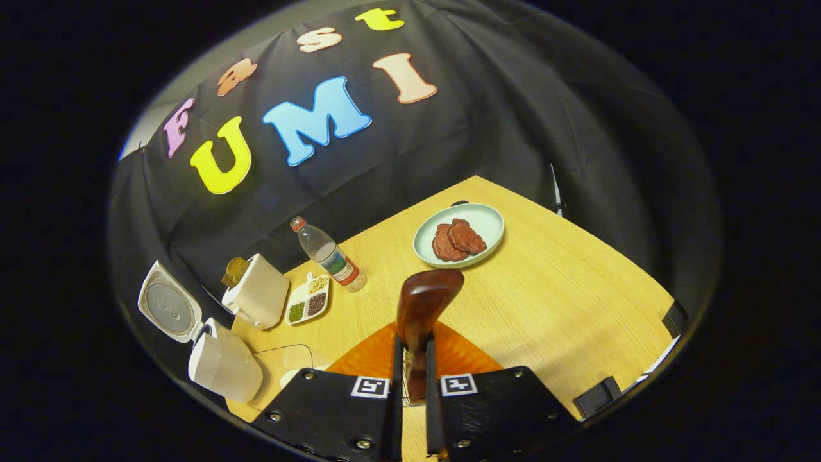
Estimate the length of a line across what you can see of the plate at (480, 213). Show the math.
True size: about 20.5 cm
Edge pixels: (414, 251), (503, 221)
Size in pixels = sqrt((503 - 414)^2 + (251 - 221)^2) = 94 px
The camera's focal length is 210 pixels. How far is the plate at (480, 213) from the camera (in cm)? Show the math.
Depth = focal length * true size / size in pixels = 210 * 20.5 / 94 = 45.8 cm
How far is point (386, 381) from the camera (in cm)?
6.7
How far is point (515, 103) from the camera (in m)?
0.520
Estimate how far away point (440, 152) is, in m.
0.699
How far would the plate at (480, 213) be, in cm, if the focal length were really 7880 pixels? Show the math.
Depth = focal length * true size / size in pixels = 7880 * 20.5 / 94 = 1718.5 cm
